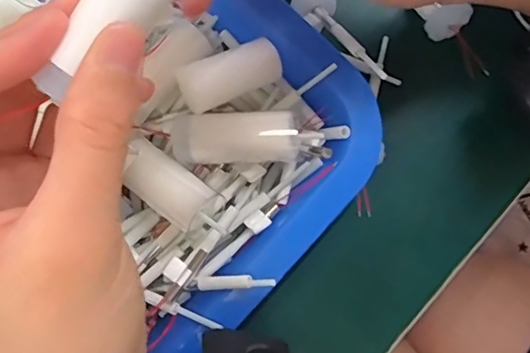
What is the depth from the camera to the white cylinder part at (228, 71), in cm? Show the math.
Opposite edges: (181, 94), (278, 55)
Actual span across the line of sight ≈ 4.5 cm
Span in the image = √((278 − 181)² + (94 − 55)²) = 105 px
Focal length ≈ 530 px
Depth = focal length × actual span ÷ span in the image = 530 × 4.5 ÷ 105 = 22.7 cm
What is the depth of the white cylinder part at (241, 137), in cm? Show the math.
Opposite edges: (169, 144), (300, 139)
Actual span across the line of sight ≈ 5.2 cm
Span in the image = √((300 − 169)² + (144 − 139)²) = 131 px
Depth = focal length × actual span ÷ span in the image = 530 × 5.2 ÷ 131 = 21.0 cm
